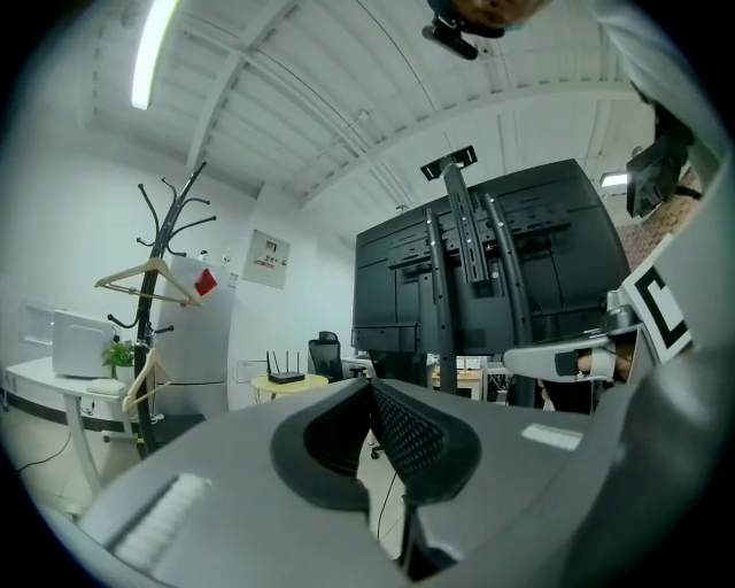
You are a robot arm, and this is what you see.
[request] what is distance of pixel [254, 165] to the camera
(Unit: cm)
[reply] 154.8 cm
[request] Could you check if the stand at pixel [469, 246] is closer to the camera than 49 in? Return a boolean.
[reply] true
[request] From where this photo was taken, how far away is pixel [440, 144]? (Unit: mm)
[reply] 1369 mm
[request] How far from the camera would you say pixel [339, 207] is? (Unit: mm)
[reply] 2396 mm
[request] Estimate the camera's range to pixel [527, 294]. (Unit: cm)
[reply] 34.5 cm
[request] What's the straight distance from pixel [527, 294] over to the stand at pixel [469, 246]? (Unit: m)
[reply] 0.231 m
